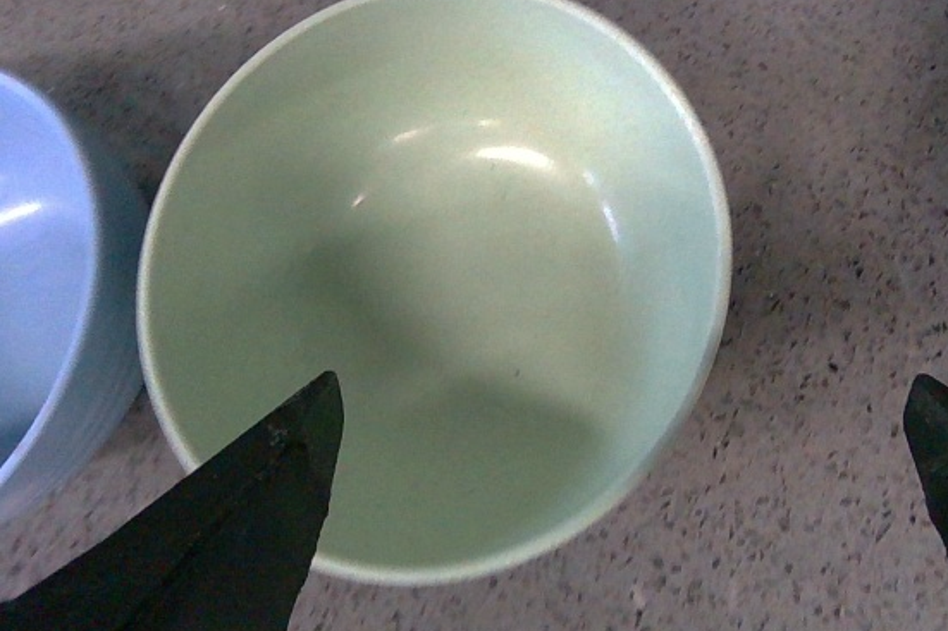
Along the tool's pointing axis, how far past the tip is the green bowl at column 437, row 272?
9.2cm.
Q: lateral offset of the green bowl at column 437, row 272 from the end effector's fingertips.
Left by 4.1cm.
